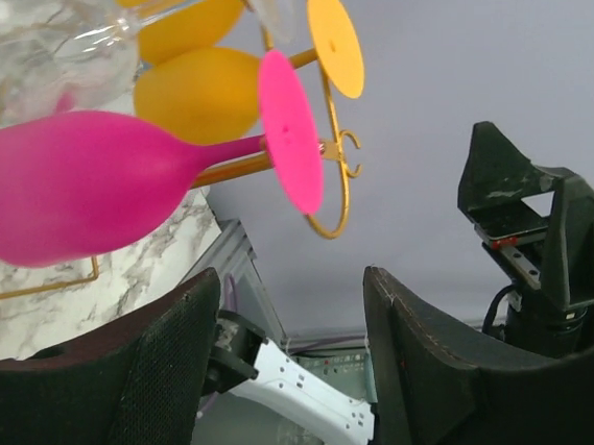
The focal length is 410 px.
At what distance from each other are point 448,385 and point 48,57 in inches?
9.35

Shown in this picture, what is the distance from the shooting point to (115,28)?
218 mm

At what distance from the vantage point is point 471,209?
1.082 feet

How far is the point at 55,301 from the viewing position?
42.7 centimetres

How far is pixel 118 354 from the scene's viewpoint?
0.073 m

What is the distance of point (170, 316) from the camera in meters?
0.097

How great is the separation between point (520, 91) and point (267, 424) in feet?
2.259

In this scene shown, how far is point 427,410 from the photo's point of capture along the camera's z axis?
0.070 metres

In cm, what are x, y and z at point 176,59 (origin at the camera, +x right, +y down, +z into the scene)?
(-9.4, -12.8, 32.5)

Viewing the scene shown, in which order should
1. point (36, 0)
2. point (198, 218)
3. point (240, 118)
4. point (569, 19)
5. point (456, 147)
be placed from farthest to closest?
point (198, 218)
point (456, 147)
point (569, 19)
point (240, 118)
point (36, 0)

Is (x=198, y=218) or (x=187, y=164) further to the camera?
(x=198, y=218)

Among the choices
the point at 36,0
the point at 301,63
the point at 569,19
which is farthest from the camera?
the point at 569,19

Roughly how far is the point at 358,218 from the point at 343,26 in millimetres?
433

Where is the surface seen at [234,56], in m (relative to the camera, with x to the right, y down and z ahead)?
(-0.047, -0.125, 0.309)

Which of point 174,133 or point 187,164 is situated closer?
point 187,164

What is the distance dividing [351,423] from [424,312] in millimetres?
472

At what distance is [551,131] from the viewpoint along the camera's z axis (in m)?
0.548

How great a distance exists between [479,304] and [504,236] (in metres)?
0.469

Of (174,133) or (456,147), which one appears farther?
(456,147)

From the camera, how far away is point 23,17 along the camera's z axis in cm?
20.3

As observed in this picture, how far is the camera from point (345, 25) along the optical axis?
295mm

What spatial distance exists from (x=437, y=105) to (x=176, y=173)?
489mm

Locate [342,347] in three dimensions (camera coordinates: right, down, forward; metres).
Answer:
(0.097, 0.264, 0.860)
